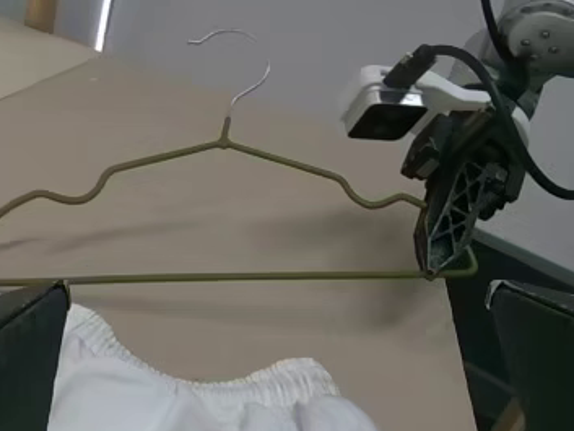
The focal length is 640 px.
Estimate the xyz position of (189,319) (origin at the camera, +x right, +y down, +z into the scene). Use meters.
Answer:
(-0.052, 0.055, 0.337)

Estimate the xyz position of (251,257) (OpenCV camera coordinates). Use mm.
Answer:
(-24, 28, 419)

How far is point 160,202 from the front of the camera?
450 millimetres

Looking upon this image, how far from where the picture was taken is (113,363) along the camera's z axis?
24.3 cm

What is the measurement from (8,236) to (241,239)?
15.4 cm

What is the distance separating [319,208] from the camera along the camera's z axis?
528mm

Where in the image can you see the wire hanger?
(186, 226)

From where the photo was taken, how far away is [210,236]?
1.401 feet

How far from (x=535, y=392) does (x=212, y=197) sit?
0.403 metres

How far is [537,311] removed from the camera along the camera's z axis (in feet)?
0.312

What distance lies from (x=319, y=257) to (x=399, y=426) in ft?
0.519

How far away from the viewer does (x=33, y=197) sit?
391 mm

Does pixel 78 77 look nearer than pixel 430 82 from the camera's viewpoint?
No

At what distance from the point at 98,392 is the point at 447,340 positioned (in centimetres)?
24.7

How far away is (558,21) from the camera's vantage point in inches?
15.69

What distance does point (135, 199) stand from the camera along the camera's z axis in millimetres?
440

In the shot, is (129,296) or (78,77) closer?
(129,296)
